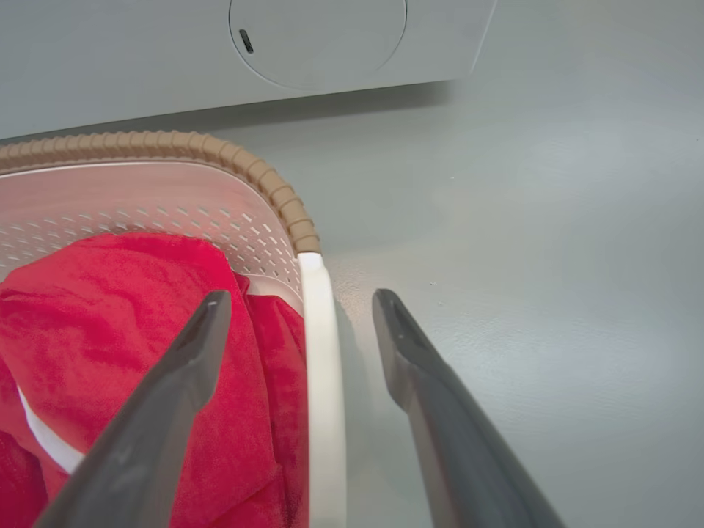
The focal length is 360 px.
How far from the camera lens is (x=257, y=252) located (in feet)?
0.646

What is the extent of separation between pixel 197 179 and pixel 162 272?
0.051m

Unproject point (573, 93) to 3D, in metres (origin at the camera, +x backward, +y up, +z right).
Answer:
(-0.284, 0.123, 0.160)

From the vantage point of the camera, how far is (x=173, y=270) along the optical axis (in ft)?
0.589

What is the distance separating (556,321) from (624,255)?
6.4 centimetres

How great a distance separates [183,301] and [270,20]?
0.466ft

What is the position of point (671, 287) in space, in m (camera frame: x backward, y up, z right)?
(-0.247, -0.015, 0.206)

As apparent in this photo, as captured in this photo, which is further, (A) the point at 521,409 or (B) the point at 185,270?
(A) the point at 521,409

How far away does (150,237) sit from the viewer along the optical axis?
0.193 meters

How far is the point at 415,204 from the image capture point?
0.287m

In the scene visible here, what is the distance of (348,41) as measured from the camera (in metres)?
0.191

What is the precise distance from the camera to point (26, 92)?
199mm

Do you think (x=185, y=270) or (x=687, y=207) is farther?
(x=687, y=207)

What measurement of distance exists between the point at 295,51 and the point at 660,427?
30.4cm

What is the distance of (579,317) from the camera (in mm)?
248

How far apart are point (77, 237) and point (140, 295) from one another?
0.231ft

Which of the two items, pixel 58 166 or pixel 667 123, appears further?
pixel 667 123

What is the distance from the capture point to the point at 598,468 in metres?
0.219

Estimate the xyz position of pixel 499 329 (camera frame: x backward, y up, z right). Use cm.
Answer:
(-25.2, -4.5, 9.9)

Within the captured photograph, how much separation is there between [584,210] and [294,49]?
220 mm

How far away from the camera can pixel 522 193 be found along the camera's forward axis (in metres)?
0.279
